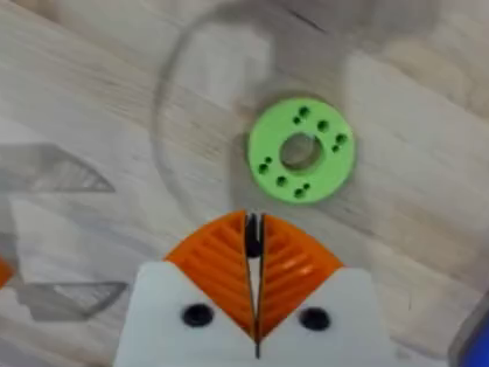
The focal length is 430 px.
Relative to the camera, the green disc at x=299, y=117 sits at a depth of 34.4 cm.
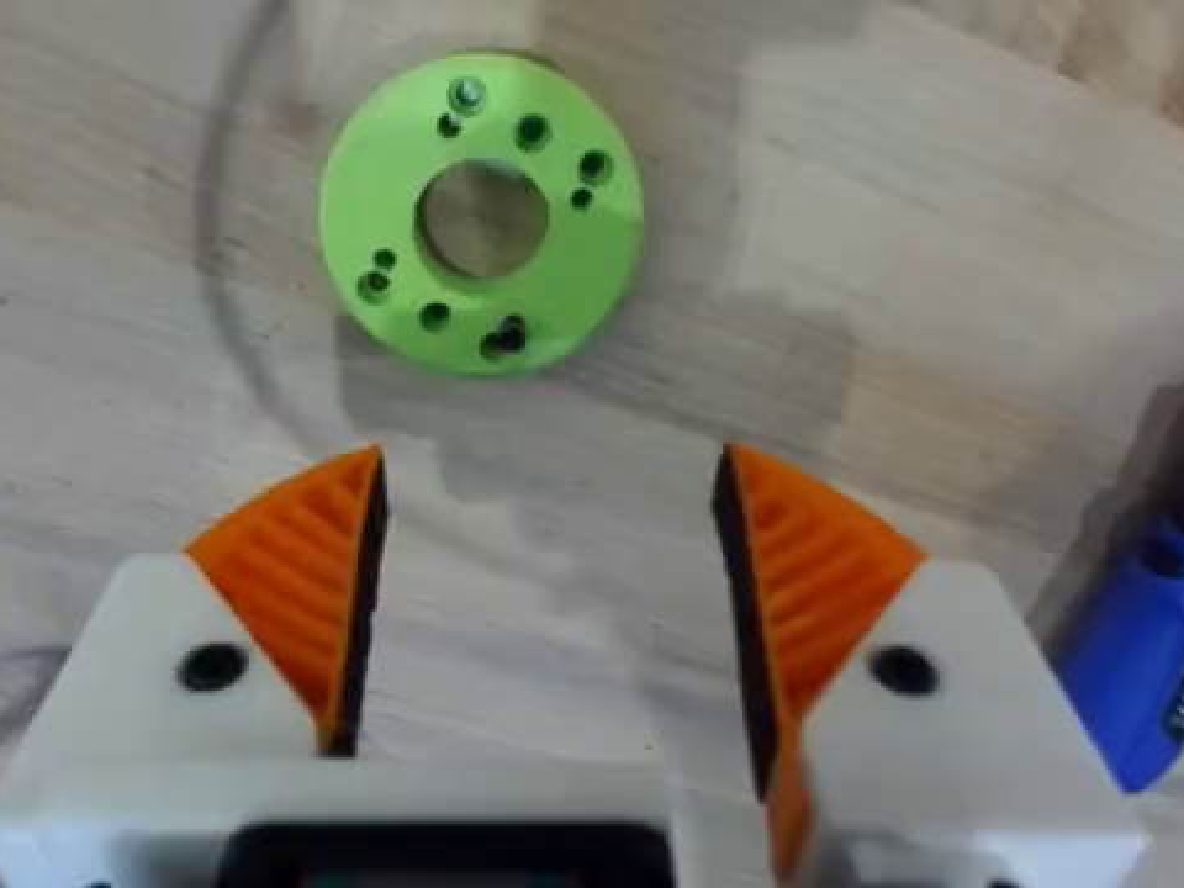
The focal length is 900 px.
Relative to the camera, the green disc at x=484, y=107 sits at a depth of 23.2 cm.
